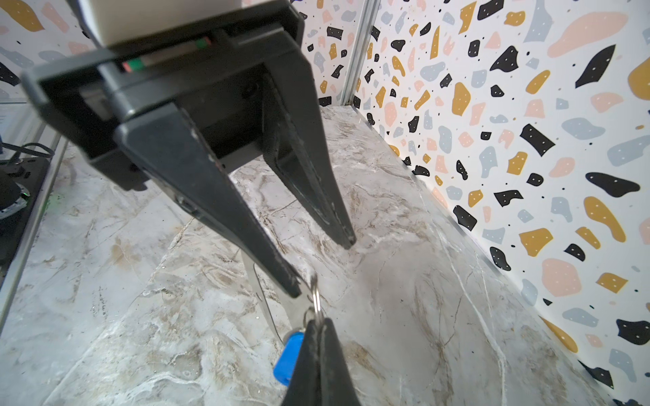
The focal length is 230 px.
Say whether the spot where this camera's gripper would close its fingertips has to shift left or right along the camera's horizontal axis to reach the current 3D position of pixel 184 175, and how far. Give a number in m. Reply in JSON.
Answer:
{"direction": "left", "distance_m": 0.044}

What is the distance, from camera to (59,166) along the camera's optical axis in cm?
40.6

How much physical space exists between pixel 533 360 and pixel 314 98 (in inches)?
19.56

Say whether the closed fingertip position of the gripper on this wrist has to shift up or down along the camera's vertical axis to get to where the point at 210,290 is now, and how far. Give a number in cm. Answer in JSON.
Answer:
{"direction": "down", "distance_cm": 6.8}

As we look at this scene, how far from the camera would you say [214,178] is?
0.079 m

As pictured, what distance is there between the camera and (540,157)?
38.8 cm

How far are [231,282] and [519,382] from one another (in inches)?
17.20

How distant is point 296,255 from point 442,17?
55.9 cm

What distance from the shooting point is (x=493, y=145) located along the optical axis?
1.470 feet

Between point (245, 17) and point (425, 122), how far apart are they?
0.576 metres

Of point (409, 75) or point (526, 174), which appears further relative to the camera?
point (409, 75)

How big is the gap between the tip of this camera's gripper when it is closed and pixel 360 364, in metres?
0.264

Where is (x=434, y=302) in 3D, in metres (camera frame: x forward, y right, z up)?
(0.379, 0.192, -0.159)

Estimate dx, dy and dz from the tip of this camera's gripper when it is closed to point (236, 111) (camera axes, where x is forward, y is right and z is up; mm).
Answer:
(6, -35, 87)

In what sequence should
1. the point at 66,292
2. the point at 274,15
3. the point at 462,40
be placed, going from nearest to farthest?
the point at 274,15 < the point at 66,292 < the point at 462,40

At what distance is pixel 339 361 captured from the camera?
70mm

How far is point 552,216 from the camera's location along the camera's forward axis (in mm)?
386

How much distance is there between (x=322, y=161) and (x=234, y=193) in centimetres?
3.9

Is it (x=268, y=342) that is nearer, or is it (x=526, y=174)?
(x=268, y=342)

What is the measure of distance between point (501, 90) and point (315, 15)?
1.602 ft

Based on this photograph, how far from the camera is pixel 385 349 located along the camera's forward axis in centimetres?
31.9

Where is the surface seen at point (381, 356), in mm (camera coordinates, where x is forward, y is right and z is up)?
(313, 85, -200)

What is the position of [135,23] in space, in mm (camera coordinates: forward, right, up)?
(75, -61, 55)

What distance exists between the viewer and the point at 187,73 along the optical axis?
0.260ft

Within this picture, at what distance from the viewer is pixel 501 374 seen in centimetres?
32.7

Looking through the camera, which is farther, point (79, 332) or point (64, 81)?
point (79, 332)

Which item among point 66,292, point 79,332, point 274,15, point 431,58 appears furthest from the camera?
point 431,58
